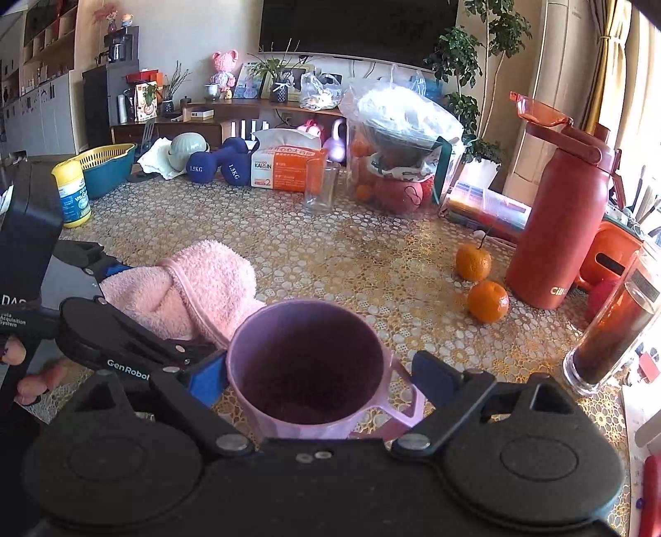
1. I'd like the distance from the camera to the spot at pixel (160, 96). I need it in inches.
Roughly 74.6 in.
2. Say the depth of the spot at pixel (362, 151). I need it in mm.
529 mm, roughly.
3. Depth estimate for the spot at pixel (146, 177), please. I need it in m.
It's about 0.567 m away.
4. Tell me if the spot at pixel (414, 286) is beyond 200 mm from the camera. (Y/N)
Y.
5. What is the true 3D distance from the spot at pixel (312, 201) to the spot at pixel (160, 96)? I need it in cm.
Somewhere around 237.8 cm.
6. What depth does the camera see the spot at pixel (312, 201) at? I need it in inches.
Depth: 18.9 in.
